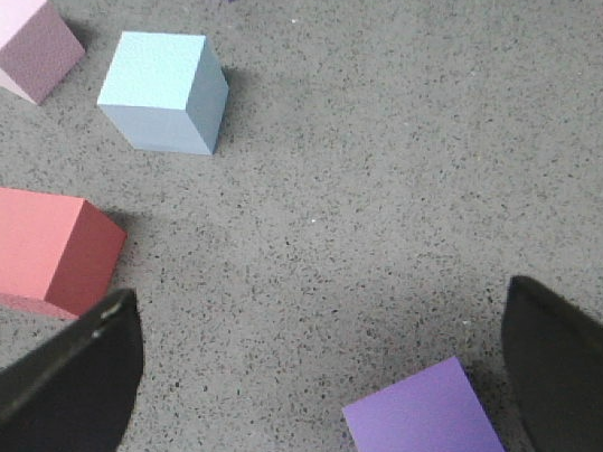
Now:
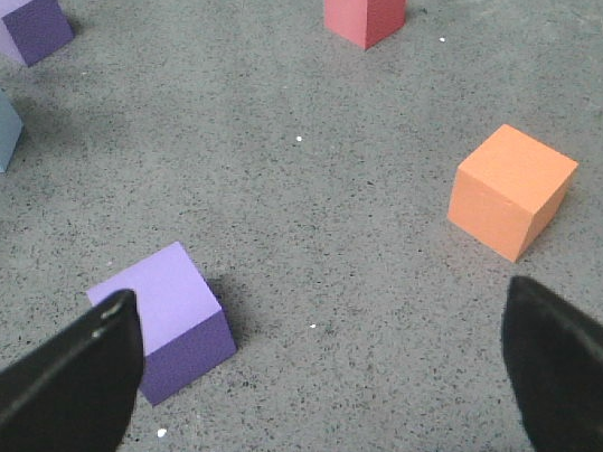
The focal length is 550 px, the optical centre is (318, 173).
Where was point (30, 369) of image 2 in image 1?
on the gripper
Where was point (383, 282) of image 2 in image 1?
out of view
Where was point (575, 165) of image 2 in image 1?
out of view
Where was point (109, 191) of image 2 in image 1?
[331, 205]
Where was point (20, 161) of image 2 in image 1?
[228, 142]
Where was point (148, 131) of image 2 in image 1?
[375, 121]
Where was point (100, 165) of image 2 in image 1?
[319, 163]
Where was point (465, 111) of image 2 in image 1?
out of view
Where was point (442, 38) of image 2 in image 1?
out of view
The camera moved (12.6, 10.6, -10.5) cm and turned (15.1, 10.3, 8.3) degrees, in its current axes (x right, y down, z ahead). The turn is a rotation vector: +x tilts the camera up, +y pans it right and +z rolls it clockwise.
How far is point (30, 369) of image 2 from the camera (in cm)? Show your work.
Match in image 1: it moves with the camera, so can't triangulate
Estimated depth ~ 8.3 cm
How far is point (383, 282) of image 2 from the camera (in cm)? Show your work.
Match in image 1: out of view, so can't triangulate
Estimated depth ~ 39.6 cm
